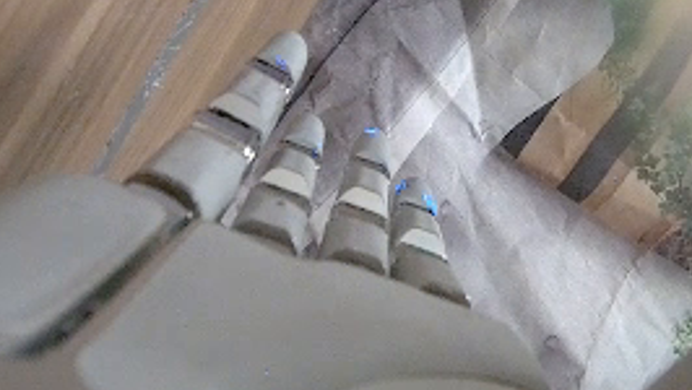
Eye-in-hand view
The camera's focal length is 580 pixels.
the surface at (394, 84) ↔ the surface at (667, 263) distance:
315 mm.
lens-to-surface at (667, 263) distance:
555 mm.
the surface at (420, 74) distance from viewpoint:
547 mm.
